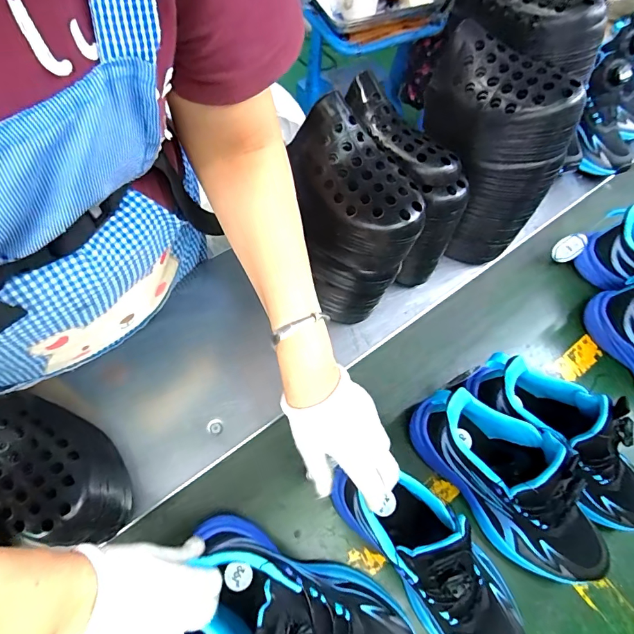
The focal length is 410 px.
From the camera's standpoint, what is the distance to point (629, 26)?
684 millimetres

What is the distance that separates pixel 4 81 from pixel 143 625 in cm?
36.1

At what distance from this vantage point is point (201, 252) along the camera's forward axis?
1.798 ft

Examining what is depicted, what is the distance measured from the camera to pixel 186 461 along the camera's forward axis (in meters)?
0.459

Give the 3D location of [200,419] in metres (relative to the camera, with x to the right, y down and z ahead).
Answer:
(-0.139, 0.120, 0.480)

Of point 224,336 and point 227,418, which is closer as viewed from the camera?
point 227,418

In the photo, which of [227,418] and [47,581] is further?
[227,418]

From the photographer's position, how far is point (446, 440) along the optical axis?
448 millimetres

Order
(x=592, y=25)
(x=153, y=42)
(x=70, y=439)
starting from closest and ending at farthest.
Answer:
(x=153, y=42) < (x=70, y=439) < (x=592, y=25)

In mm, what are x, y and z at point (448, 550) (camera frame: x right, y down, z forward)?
(108, 193, 348)

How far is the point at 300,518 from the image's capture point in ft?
1.530

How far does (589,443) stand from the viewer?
0.412 meters

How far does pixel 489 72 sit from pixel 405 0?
991mm

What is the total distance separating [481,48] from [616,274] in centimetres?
37.6

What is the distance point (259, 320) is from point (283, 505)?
0.224 meters

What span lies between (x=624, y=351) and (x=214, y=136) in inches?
23.43

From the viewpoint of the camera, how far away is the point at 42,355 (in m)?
0.321

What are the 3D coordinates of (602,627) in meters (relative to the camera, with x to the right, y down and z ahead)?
(0.304, 0.333, 0.460)

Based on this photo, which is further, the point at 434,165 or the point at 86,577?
the point at 434,165

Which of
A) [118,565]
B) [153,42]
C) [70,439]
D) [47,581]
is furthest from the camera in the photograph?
[70,439]

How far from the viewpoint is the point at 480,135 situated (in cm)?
46.5

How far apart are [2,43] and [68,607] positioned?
1.044ft

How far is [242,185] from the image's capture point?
31.0 cm
